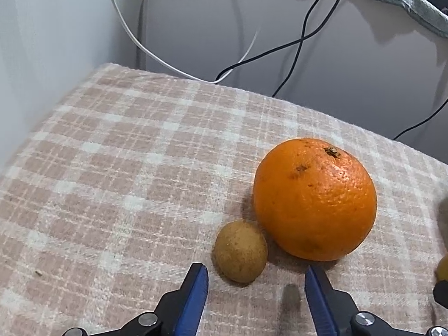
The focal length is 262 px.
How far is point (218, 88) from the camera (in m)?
0.237
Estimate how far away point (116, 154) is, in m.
0.158
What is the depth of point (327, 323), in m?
0.078
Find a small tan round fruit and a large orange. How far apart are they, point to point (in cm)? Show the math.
Small tan round fruit: pixel (240, 251), depth: about 11.9 cm
Large orange: pixel (314, 198), depth: about 11.8 cm
Offset in the image plane: about 4.2 cm
Depth offset = 11.9 - 11.8 = 0.1 cm
Straight-line distance = sqrt(offset in the image plane^2 + depth offset^2) = sqrt(4.2^2 + 0.1^2) = 4.2 cm
